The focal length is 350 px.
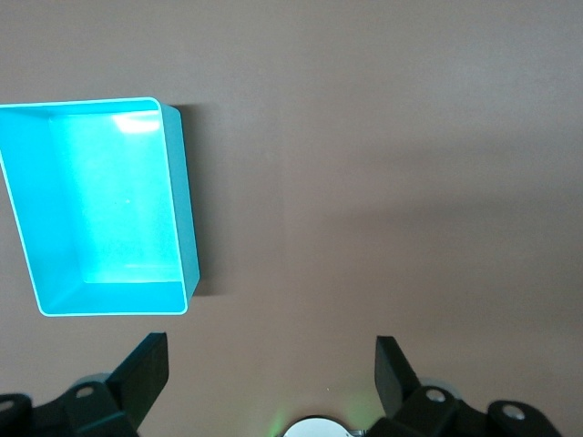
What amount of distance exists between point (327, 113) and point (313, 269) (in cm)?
26.6

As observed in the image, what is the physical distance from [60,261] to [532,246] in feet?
2.65

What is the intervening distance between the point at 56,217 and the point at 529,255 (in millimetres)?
812

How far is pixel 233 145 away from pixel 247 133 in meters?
0.03

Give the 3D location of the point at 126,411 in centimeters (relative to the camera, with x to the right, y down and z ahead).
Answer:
(-5.5, 6.2, 11.5)

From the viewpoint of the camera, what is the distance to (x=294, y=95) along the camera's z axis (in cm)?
55.1

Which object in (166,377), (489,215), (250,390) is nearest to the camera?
(166,377)

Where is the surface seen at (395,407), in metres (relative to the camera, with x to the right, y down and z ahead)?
(0.034, 0.063, 0.118)

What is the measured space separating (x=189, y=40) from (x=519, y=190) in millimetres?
579

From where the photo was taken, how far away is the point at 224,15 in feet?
1.72

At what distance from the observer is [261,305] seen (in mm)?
649

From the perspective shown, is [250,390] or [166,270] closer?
[166,270]

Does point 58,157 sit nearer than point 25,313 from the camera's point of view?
Yes

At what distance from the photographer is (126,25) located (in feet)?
1.75

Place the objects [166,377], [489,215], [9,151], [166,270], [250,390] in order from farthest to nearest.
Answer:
[250,390] > [166,270] > [489,215] > [9,151] > [166,377]

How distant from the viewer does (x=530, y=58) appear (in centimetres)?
52.6

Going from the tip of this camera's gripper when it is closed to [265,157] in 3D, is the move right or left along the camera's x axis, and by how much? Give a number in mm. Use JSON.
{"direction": "left", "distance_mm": 37}

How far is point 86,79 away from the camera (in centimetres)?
55.6

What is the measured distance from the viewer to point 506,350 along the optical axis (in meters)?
0.66

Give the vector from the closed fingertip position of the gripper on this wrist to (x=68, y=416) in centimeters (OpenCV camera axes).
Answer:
(-5.0, -1.0, -7.1)

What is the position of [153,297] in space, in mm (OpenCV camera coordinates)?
(-238, 127, 595)

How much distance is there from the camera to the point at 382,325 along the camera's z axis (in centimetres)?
65.1

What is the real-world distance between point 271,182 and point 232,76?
176mm

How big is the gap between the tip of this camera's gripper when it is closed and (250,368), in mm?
571

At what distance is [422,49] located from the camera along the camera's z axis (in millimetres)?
528

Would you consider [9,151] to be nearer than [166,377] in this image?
No

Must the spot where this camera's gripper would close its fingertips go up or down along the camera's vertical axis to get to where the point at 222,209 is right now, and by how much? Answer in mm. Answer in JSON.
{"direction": "up", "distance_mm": 84}
